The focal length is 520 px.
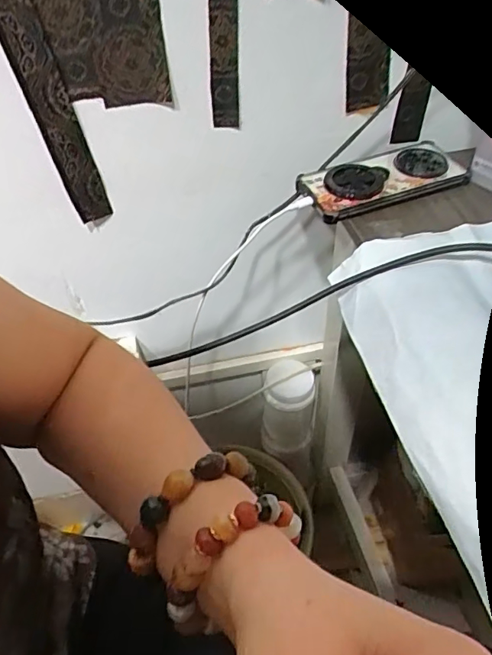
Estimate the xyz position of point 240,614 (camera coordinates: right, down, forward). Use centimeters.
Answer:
(-0.2, 10.6, 19.1)

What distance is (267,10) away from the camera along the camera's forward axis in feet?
1.358

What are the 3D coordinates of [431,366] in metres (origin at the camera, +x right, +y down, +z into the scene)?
(0.139, 0.029, 0.388)

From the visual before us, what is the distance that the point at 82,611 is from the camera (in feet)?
1.234

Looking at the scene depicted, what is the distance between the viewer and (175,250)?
2.125ft

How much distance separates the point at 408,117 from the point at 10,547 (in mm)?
533

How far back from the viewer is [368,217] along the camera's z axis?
509mm

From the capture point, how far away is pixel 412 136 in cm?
57.8

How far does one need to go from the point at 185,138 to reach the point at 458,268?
29.7 centimetres

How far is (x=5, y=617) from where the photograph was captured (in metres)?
0.232

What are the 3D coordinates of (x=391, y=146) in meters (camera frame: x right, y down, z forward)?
(0.162, -0.202, 0.579)

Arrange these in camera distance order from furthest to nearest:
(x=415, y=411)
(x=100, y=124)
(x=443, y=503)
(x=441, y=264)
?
(x=100, y=124)
(x=441, y=264)
(x=415, y=411)
(x=443, y=503)

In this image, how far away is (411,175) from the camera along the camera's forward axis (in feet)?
1.733

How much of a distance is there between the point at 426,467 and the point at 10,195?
45.4cm

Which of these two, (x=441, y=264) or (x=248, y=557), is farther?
(x=441, y=264)

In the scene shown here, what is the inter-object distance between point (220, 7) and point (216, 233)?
10.18 inches

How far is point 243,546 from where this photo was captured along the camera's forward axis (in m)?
0.217

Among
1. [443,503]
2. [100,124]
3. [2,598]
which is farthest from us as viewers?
[100,124]

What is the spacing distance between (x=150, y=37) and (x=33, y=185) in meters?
0.179

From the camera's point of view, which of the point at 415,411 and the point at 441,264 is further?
the point at 441,264

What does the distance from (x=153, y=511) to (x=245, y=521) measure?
0.166 ft

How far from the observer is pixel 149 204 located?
1.949 ft

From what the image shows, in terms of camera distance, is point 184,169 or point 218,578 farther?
point 184,169
